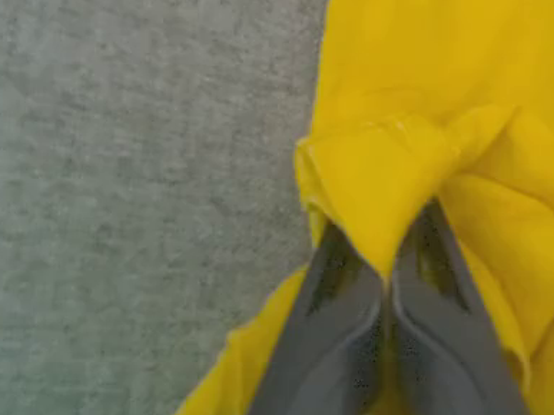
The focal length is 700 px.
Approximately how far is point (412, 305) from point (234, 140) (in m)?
0.036

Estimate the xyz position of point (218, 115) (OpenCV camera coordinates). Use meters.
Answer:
(-0.008, -0.013, 0.100)

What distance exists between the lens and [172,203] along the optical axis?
9.7 centimetres

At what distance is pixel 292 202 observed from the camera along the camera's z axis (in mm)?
104

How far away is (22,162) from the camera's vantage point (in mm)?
91

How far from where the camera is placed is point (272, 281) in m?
0.103

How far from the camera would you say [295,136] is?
10.4 cm

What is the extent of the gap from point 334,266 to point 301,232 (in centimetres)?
1.7

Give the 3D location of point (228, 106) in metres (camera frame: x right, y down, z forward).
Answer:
(-0.007, -0.014, 0.100)

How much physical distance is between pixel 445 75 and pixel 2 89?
62 mm

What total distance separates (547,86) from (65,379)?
0.085 m

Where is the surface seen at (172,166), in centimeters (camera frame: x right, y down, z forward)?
(-1.3, -0.6, 9.7)

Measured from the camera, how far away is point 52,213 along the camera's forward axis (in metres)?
0.092

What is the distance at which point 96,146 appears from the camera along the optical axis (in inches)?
3.70

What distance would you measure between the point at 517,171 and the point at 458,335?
45mm

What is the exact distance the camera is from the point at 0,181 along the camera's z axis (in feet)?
0.295

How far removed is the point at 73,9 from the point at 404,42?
47mm

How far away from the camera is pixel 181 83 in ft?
0.321
